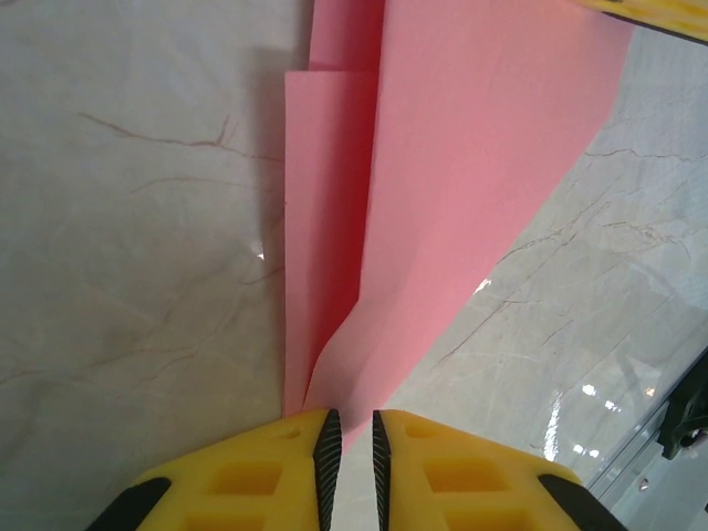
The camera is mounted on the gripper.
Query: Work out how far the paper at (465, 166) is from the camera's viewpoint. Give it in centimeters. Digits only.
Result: 9.0
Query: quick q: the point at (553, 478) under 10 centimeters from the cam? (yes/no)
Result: Yes
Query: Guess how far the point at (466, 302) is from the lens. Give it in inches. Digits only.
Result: 4.3
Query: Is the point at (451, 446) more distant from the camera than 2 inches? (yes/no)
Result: Yes
